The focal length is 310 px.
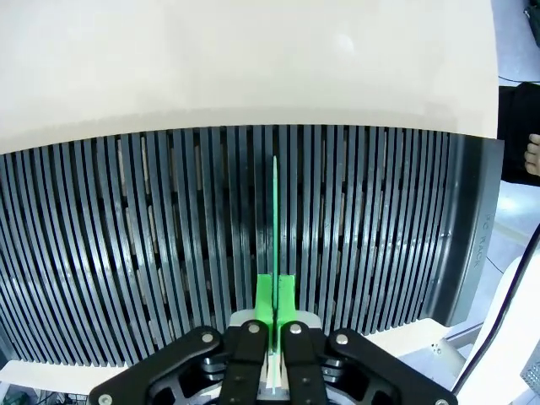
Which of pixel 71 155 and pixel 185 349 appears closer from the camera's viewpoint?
pixel 185 349

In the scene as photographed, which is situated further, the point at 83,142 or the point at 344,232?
the point at 344,232

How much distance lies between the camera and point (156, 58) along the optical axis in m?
0.169

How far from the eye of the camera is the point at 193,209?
0.182 metres

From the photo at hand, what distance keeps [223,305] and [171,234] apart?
0.218 feet

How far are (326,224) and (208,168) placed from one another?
0.286 feet

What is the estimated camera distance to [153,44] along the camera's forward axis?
16.6cm

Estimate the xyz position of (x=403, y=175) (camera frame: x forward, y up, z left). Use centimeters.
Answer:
(20.7, 2.7, -9.9)

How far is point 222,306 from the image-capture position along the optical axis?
0.210 metres

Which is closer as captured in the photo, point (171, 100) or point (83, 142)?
point (83, 142)

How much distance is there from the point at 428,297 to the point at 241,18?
0.281 m

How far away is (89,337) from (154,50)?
0.215 m

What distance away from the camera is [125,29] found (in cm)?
15.7

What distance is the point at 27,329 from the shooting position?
17.6cm

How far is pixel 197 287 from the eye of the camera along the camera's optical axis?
0.202 meters

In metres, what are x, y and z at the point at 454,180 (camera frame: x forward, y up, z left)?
(0.219, 0.025, -0.155)

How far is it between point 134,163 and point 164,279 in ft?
0.267

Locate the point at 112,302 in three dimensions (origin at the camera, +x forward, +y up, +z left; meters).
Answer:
(0.190, -0.066, 0.113)

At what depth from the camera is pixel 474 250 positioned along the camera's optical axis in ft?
0.716

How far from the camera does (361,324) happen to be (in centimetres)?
23.9

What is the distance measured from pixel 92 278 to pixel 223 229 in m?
0.099
